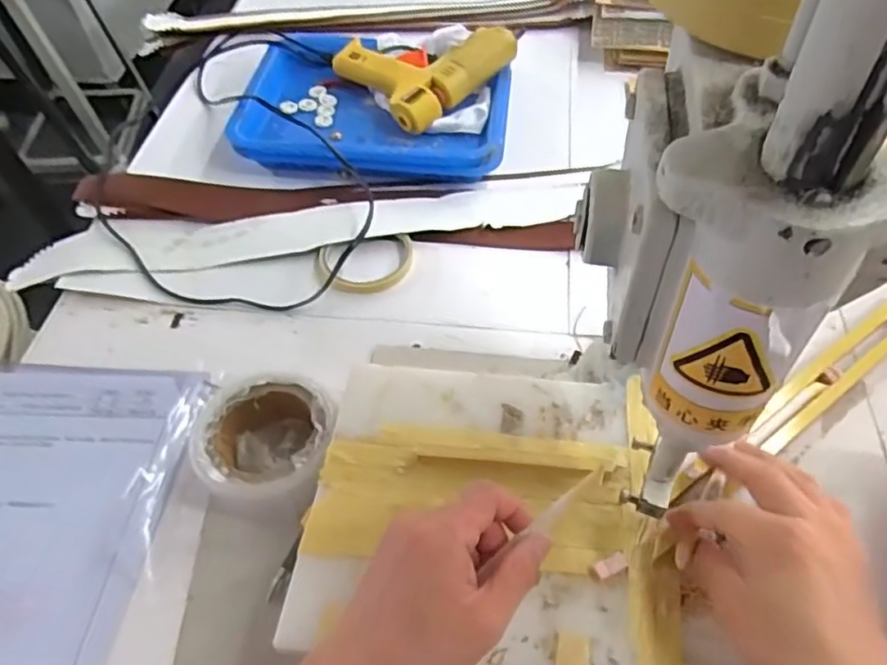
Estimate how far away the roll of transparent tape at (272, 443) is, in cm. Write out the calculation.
Edge pixels: (190, 437), (331, 437)
Physical span parallel to the image plane ≈ 10.5 cm
Span in pixels = 331 - 190 = 141 px
Focal length ≈ 650 px
Depth = focal length × physical span / span in pixels = 650 × 10.5 / 141 = 48.4 cm
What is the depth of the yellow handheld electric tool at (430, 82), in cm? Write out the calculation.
Edge pixels: (333, 70), (516, 53)
Physical span parallel to the image plane ≈ 21.1 cm
Span in pixels = √((516 - 333)² + (70 - 53)²) = 184 px
Depth = focal length × physical span / span in pixels = 650 × 21.1 / 184 = 74.5 cm
